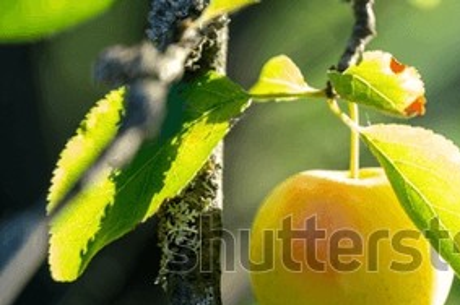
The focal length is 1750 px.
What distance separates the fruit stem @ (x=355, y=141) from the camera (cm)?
Looks like 34.6 centimetres.
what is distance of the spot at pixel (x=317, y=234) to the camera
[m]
The depth is 0.338 metres.
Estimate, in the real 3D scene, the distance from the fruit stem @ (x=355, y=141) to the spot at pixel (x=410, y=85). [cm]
Estimated: 4.3 centimetres.
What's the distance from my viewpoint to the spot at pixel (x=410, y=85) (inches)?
Close to 12.0 inches.
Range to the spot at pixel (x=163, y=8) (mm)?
The spot at pixel (x=163, y=8) sits about 319 millimetres away.
